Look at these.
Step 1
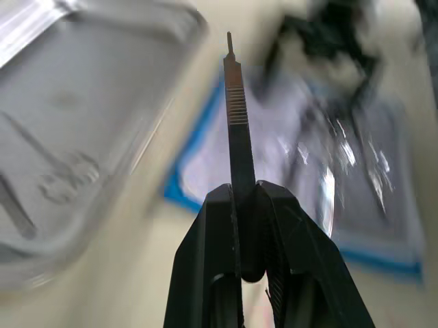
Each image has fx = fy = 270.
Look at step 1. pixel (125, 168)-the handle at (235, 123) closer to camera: The handle at (235, 123).
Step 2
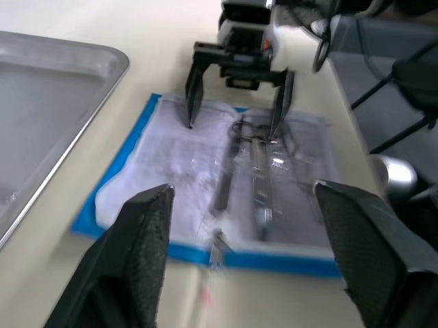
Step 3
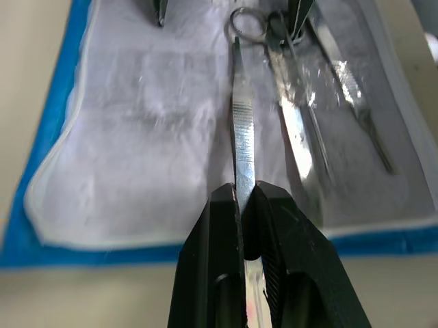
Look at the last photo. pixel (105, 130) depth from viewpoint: 120 millimetres.
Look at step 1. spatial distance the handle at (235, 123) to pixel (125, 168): 126 millimetres.
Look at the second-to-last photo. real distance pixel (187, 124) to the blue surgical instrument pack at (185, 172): 58 millimetres.
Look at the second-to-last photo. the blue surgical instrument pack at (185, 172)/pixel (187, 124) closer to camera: The blue surgical instrument pack at (185, 172).
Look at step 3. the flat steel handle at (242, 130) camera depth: 116 millimetres.
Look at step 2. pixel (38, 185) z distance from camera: 189 millimetres.
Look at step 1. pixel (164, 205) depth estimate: 192 millimetres.
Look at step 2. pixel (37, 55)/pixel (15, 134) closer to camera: Pixel (15, 134).
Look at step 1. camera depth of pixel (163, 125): 229 millimetres.
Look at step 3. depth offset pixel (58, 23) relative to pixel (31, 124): 22 millimetres.
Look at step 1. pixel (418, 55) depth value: 285 millimetres.
